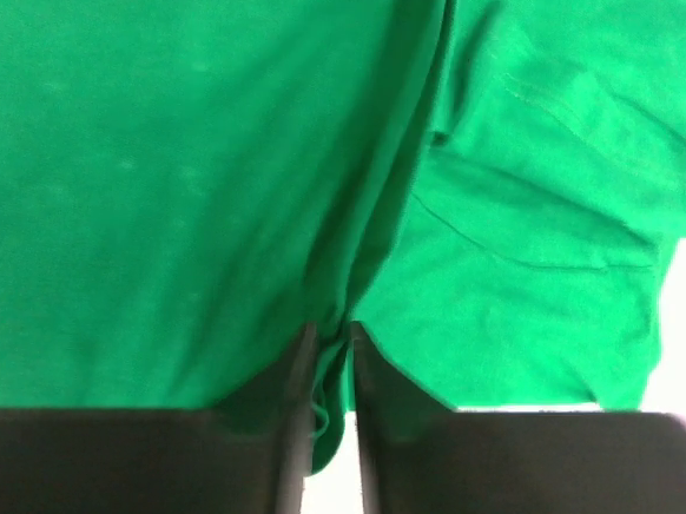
| the green cloth at 200,163 offset left or right of the fingertips | 0.04 m left. |
| forward reach from the gripper tips to the green cloth at 200,163 | 0.05 m. |
